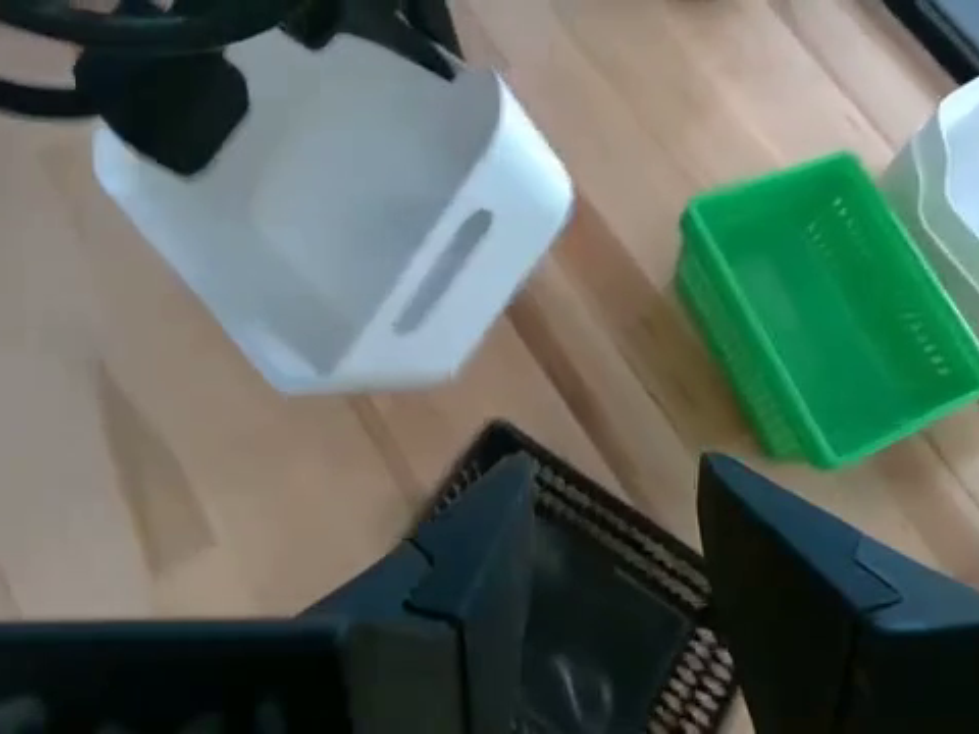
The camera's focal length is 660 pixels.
(1) Which lateral direction should the end effector move to line up with the white basket at (311, 268)?
Solution: left
(2) Of the green basket at (837, 333) and the black basket at (627, 669), which is farther away from the fingertips on the gripper?
Solution: the green basket
(3) Ignoring left and right, is the white basket at (311, 268) up or down from the black basket at (627, 669) in the picture?
Solution: up
(4) Seen from the camera, does the green basket at (837, 333) have to move closer or farther to get over to the white basket at (311, 268)?
Solution: closer
